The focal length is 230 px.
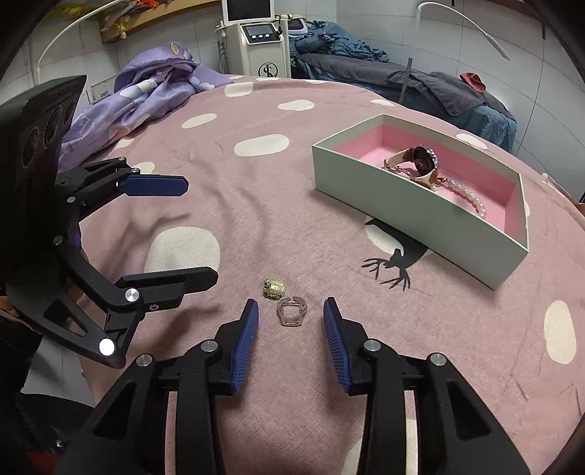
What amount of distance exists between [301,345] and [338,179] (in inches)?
5.56

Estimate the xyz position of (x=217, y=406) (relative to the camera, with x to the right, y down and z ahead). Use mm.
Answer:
(-41, 89, 95)

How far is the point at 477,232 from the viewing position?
115mm

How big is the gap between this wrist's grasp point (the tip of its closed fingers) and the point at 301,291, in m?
0.019

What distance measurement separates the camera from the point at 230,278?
6.01 inches

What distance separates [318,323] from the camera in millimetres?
130

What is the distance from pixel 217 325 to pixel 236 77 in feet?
2.842

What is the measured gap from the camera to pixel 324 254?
6.53 inches

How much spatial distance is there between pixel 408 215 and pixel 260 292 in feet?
0.412

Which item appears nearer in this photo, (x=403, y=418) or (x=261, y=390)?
(x=403, y=418)

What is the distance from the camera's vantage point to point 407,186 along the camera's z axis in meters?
0.142

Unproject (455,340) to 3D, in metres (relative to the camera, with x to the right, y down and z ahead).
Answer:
(0.105, 0.061, 0.107)

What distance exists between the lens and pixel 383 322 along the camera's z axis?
0.126 meters

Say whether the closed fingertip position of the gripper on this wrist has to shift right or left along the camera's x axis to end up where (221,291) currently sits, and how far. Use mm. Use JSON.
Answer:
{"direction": "left", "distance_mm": 49}

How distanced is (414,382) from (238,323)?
7.9 cm

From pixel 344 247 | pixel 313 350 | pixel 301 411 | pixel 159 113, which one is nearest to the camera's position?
pixel 301 411

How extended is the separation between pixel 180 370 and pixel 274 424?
0.063 metres

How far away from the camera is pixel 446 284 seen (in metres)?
0.136

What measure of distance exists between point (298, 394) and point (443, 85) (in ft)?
3.255

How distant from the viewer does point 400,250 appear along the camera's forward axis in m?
0.163

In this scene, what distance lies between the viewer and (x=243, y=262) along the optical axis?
0.531 ft

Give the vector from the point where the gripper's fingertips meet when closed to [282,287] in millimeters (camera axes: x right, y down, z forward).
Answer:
(-8, -9, 19)

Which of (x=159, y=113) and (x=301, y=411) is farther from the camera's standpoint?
(x=159, y=113)

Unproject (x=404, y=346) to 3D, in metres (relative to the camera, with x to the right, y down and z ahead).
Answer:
(0.067, 0.060, 0.112)

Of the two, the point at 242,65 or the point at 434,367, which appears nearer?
the point at 434,367

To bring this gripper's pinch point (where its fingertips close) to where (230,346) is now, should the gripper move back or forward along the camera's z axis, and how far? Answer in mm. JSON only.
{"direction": "back", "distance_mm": 49}

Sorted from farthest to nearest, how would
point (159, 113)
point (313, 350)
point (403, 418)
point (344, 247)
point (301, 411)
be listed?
point (159, 113), point (344, 247), point (313, 350), point (301, 411), point (403, 418)
